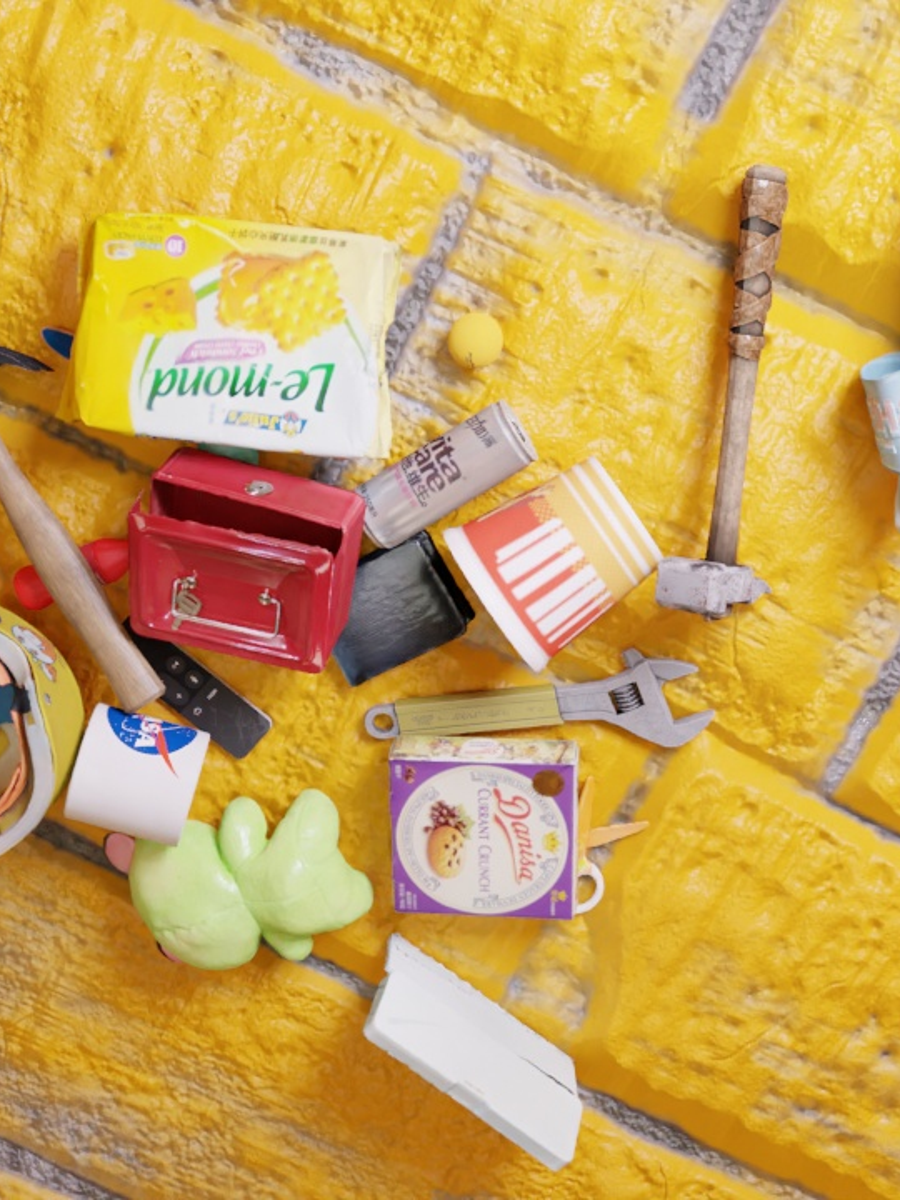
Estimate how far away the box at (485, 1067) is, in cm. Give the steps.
Edge pixels: (380, 985), (580, 1127)
Real size ≈ 19.8 cm
Size in the image = √((580 - 380)² + (1127 - 985)²) = 245 px
Focal length ≈ 1530 px
Distance from the camera = focal length × real size / size in the image = 1530 × 19.8 / 245 = 123.6 cm
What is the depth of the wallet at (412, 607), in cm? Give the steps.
Edge pixels: (332, 653), (462, 591)
Real size ≈ 11.1 cm
Size in the image = √((462 - 332)² + (653 - 591)²) = 144 px
Distance from the camera = focal length × real size / size in the image = 1530 × 11.1 / 144 = 117.9 cm
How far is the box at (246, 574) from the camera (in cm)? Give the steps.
Edge pixels: (127, 533), (354, 584)
Real size ≈ 17.1 cm
Size in the image = √((354 - 127)² + (584 - 533)²) = 233 px
Distance from the camera = focal length × real size / size in the image = 1530 × 17.1 / 233 = 112.3 cm
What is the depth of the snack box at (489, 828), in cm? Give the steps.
Edge pixels: (390, 828), (579, 828)
Real size ≈ 15.0 cm
Size in the image = 579 - 390 = 189 px
Distance from the camera = focal length × real size / size in the image = 1530 × 15.0 / 189 = 121.4 cm
